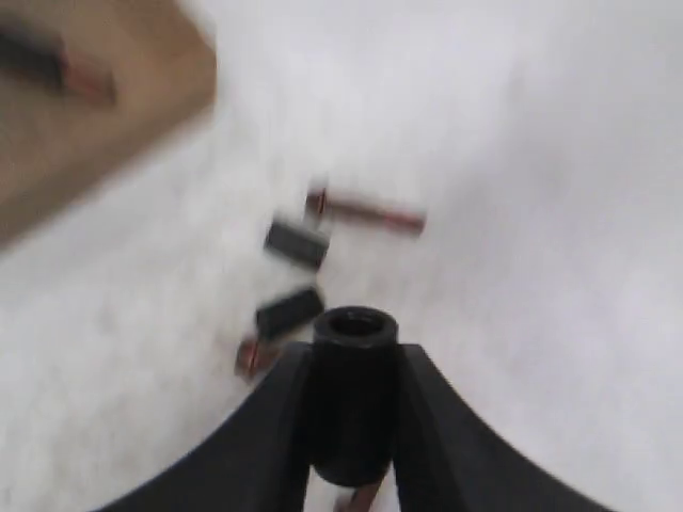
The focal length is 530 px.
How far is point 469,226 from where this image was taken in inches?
12.25

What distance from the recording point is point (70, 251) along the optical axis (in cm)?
25.4

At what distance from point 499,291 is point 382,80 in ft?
0.482

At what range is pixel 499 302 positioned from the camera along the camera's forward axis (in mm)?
299

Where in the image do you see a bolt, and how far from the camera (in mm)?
(365, 209), 299 mm

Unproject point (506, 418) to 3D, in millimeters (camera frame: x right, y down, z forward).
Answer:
(85, 96, 275)

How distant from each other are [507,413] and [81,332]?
0.213 meters

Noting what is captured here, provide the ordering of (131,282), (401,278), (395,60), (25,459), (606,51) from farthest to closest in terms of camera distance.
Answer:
(606,51)
(395,60)
(401,278)
(131,282)
(25,459)

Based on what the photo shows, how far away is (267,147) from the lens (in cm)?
29.6

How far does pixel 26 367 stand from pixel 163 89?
143 mm

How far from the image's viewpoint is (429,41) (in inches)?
13.64

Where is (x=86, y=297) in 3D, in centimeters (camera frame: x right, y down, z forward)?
(-12.0, 3.0, 24.9)

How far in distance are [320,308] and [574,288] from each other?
156 mm

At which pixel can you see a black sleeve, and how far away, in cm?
(351, 410), 10.4 cm

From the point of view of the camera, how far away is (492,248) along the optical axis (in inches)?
12.20

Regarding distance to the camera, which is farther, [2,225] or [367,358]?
[2,225]

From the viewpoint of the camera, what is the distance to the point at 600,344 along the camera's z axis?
0.304 metres

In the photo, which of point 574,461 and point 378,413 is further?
point 574,461

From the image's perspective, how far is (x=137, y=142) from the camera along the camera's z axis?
0.272m
